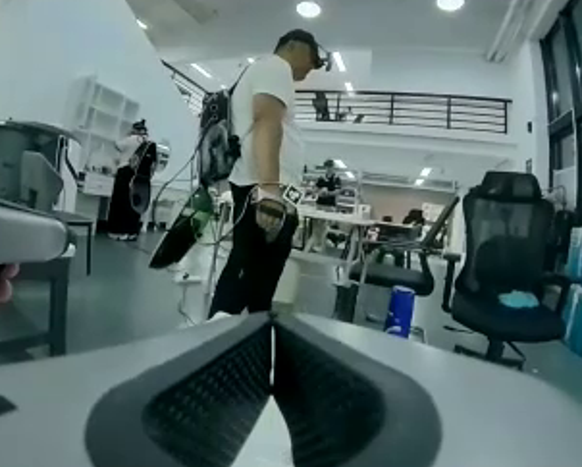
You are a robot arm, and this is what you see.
the blue bottle at x=399, y=313 camera range:
0.54 meters
point x=95, y=122 ↔ the blue bottle at x=399, y=313 distance:
3.74 meters
camera range to point x=428, y=311:
2.56 meters
